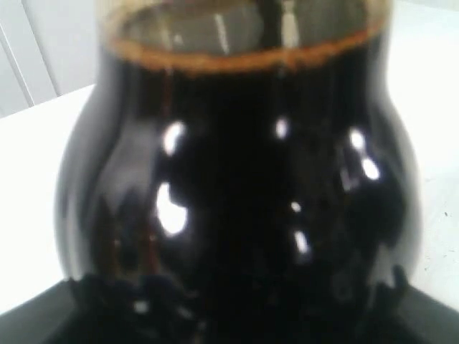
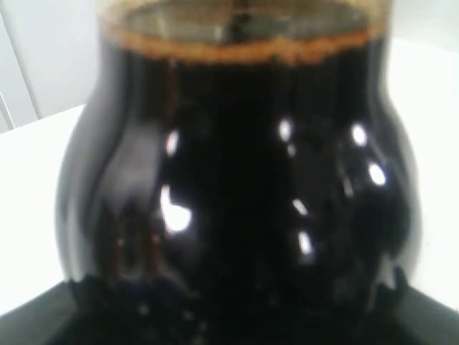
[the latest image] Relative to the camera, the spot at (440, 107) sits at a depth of 47.8 cm.
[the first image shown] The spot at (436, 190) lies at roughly 29.0 cm from the camera.
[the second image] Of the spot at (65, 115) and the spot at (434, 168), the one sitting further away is the spot at (65, 115).
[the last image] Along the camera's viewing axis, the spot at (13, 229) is 30.9 cm out.
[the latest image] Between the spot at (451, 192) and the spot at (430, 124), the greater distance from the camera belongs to the spot at (430, 124).
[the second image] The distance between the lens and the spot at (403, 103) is 48.5 cm.
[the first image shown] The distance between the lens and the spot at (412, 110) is 38.3 cm.
